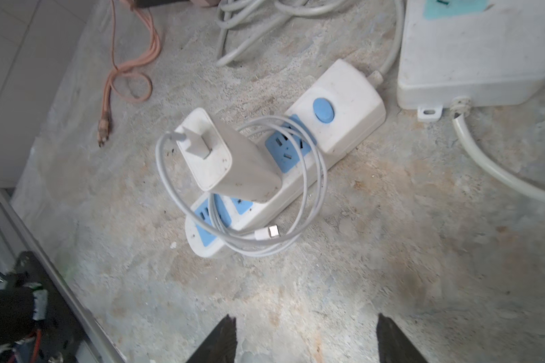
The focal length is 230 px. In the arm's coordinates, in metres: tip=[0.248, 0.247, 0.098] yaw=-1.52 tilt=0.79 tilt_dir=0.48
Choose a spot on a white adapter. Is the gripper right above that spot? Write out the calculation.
White adapter: at (478, 51)
Where the gripper would land: (346, 298)
Offset right in the picture ≈ 0.093 m
Offset up in the picture ≈ 0.138 m
Picture right, in the arm's axes = (cos(yaw), sin(yaw)) = (cos(-1.52), sin(-1.52)) = (0.051, -0.999)
Picture up, in the arm's axes = (-sin(yaw), cos(yaw)) = (0.999, 0.051)
Move = offset right × picture right + offset up × picture up = 0.093 × (0.051, -0.999) + 0.138 × (0.999, 0.051) = (0.143, -0.086) m
Target = tip + move = (0.248, 0.247) + (0.143, -0.086) = (0.391, 0.161) m
Distance to move = √(0.143² + (-0.086)²) = 0.167 m
Lined up (within 0.02 m)? 0.167 ≥ 0.02, so no
